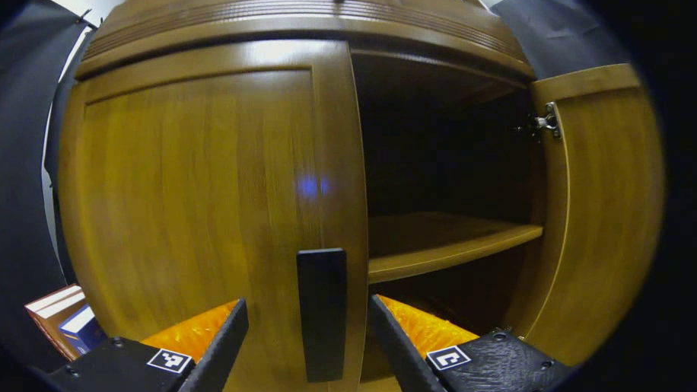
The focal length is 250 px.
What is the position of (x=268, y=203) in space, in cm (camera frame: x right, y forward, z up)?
(-5.1, 14.9, -0.6)

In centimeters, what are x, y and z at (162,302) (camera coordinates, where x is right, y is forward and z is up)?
(-14.0, 13.0, -9.6)

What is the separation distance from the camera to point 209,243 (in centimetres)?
14.0

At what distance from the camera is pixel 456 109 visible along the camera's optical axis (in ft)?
1.281

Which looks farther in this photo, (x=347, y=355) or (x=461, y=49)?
(x=461, y=49)

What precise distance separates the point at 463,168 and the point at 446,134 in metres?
0.099

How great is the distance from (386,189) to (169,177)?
0.461m

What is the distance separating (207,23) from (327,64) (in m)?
0.117

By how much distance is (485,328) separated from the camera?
33.3 centimetres

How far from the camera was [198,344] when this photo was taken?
76 millimetres

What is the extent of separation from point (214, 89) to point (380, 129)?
439mm

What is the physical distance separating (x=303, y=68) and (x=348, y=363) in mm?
275

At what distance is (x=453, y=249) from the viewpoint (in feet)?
0.702

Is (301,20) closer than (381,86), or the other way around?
(301,20)

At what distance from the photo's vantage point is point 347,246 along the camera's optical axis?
0.532 ft

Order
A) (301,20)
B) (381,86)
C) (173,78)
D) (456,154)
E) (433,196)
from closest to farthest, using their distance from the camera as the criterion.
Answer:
(173,78)
(301,20)
(381,86)
(456,154)
(433,196)

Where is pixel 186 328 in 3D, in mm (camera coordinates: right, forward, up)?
(-79, 86, -79)

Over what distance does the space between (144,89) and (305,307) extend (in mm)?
217

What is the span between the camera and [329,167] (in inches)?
6.22

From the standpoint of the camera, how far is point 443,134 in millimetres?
482

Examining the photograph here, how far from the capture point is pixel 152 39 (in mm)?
114

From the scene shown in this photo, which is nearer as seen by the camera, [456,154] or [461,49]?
[461,49]

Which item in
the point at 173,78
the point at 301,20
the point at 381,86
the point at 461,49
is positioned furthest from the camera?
the point at 381,86
